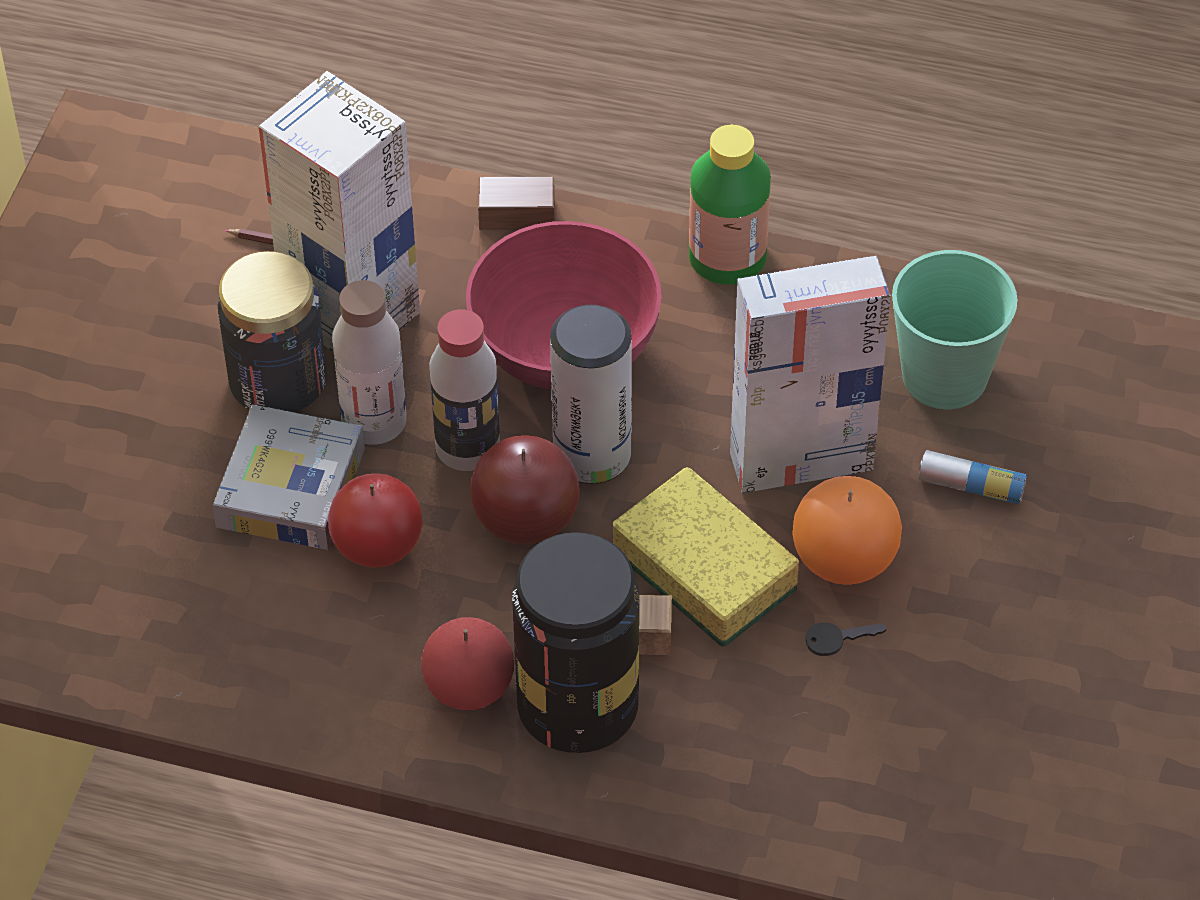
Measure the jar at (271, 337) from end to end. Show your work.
True size ≈ 11.1 cm
Edges: (262, 252), (280, 409)
Size in the image = sqrt((280 - 262)^2 + (409 - 252)^2) = 158 px
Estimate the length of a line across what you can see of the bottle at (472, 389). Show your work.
True size ≈ 4.4 cm
Edges: (431, 391), (496, 388)
Size in the image = sqrt((496 - 431)^2 + (391 - 388)^2) = 65 px
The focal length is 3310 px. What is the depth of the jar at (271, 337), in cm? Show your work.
Depth = focal length * true size / size in the image = 3310 * 11.1 / 158 = 232.5 cm
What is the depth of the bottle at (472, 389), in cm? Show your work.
Depth = focal length * true size / size in the image = 3310 * 4.4 / 65 = 224.1 cm
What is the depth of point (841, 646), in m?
2.164
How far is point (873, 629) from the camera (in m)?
2.171
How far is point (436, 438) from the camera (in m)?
2.247
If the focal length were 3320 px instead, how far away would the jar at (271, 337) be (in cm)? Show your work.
Depth = focal length * true size / size in the image = 3320 * 11.1 / 158 = 233.2 cm
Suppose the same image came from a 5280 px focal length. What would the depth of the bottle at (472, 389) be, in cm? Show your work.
Depth = focal length * true size / size in the image = 5280 * 4.4 / 65 = 357.4 cm
